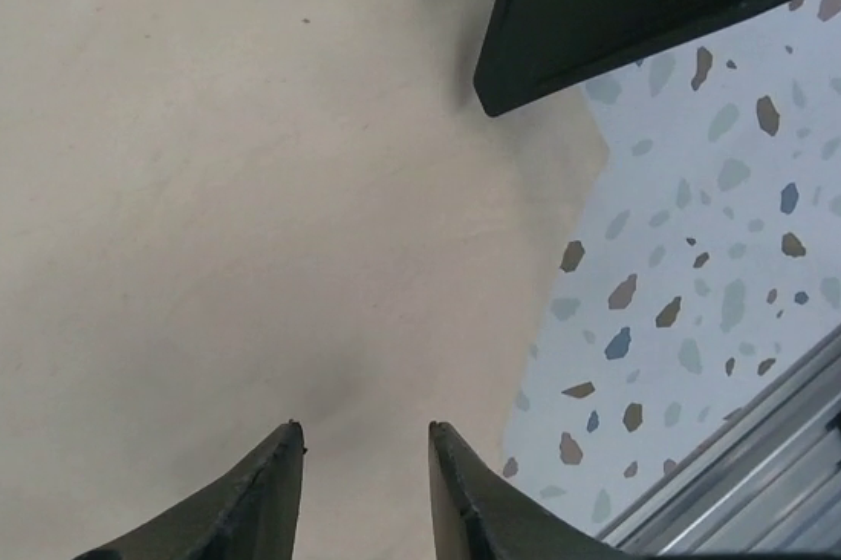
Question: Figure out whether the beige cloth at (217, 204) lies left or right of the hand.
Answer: The beige cloth at (217, 204)? left.

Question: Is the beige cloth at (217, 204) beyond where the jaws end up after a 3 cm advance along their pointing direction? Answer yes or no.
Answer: Yes.

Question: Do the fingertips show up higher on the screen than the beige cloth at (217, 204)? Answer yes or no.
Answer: No.

